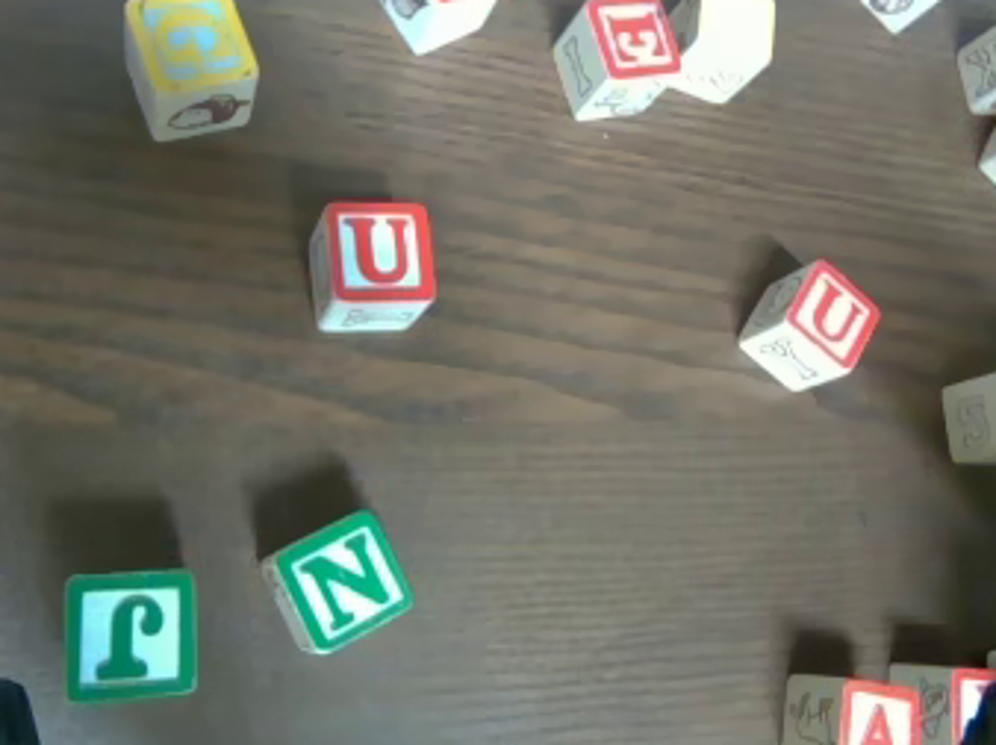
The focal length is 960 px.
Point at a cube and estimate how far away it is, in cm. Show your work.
Pixel: (187, 42)
Opposite edges: (131, 73), (250, 53)
Size in pixels = √((250 - 131)² + (73 - 53)²) = 121 px
Physical size ≈ 3.4 cm
Depth = focal length × physical size / size in pixels = 960 × 3.4 / 121 = 27.0 cm
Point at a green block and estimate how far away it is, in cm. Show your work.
Pixel: (340, 578)
Opposite edges: (285, 612), (396, 557)
Size in pixels = √((396 - 285)² + (612 - 557)²) = 124 px
Physical size ≈ 3.2 cm
Depth = focal length × physical size / size in pixels = 960 × 3.2 / 124 = 24.8 cm
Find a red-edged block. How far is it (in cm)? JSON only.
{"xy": [882, 708], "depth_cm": 30.0}
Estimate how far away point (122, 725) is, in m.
0.256
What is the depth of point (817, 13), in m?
0.397
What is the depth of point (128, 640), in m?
0.232
